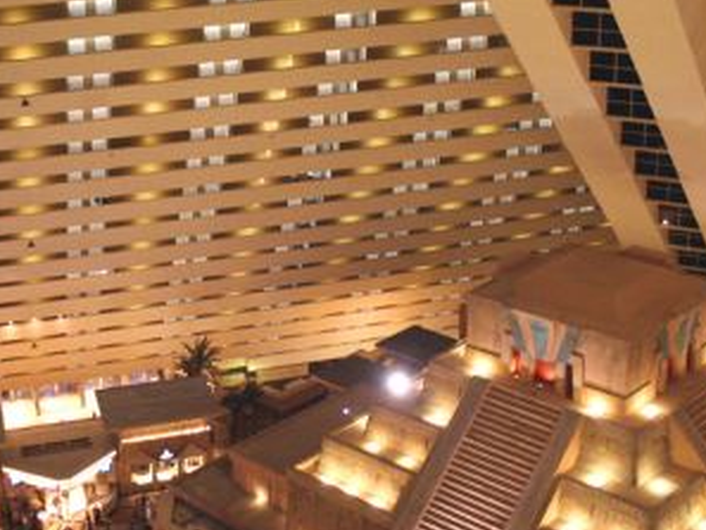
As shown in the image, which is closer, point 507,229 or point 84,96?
point 84,96

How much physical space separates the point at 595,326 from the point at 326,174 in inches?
442

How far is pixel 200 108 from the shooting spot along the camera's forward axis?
122 feet

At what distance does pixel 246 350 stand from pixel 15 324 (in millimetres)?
7553

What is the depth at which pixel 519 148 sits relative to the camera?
40633 millimetres

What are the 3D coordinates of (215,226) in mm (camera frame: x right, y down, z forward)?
(-4081, -1123, 39915)

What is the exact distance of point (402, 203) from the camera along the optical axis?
4134cm

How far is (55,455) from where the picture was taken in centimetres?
3760

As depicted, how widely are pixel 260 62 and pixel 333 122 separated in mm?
3177

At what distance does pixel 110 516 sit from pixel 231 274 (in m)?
8.18

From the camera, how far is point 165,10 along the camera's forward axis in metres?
34.5

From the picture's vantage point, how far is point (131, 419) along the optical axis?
38835mm

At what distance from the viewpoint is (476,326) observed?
33.8 meters

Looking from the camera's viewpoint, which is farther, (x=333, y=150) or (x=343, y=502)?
(x=333, y=150)

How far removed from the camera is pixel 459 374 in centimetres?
3377

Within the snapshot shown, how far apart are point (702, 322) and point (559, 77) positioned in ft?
22.6

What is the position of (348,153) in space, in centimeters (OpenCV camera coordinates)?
(-14, -325, 3937)

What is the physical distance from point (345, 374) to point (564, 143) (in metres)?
9.74

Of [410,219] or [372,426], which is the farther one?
[410,219]

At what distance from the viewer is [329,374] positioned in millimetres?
42218

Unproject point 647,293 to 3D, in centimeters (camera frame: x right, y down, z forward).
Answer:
(694, 64, 3289)
